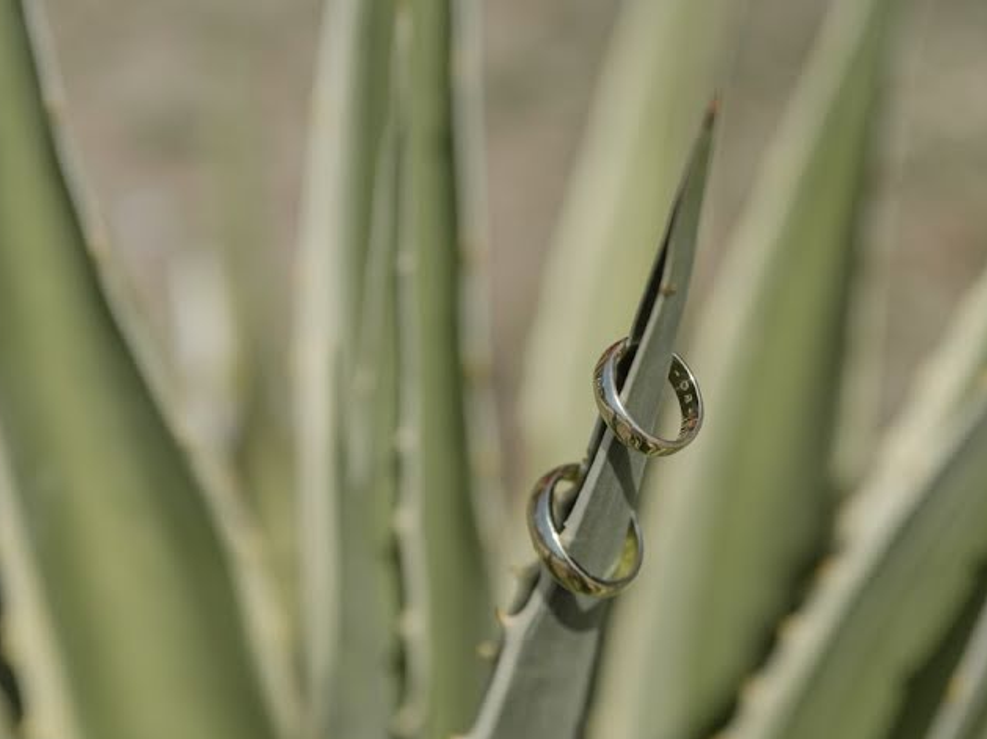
[request] Which is closest to the camera between pixel (404, 399) and pixel (644, 366)?
A: pixel (644, 366)
B: pixel (404, 399)
[reply] A
[request] Which is closest to the camera between pixel (82, 328) and the wedding ring @ (560, 553)?
A: the wedding ring @ (560, 553)
B: pixel (82, 328)
[reply] A
[request] Guess how far pixel (430, 120) is from the lens.
A: 0.104 m
B: 0.208 m
C: 0.415 m
D: 0.052 m
[reply] C
